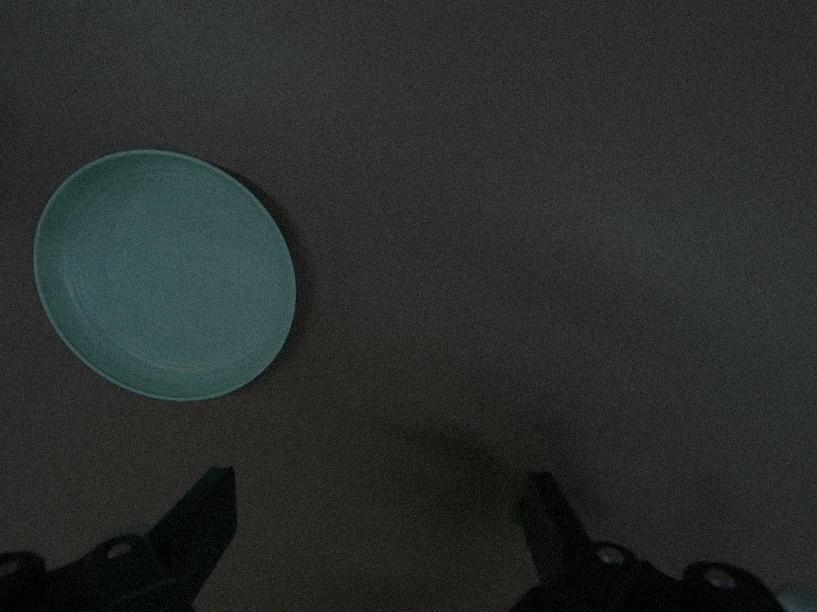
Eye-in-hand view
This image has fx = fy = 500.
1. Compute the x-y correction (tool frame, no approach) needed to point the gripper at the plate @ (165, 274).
19.0cm to the left, 7.1cm up.
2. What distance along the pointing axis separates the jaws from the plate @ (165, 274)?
Approximately 24.1cm.
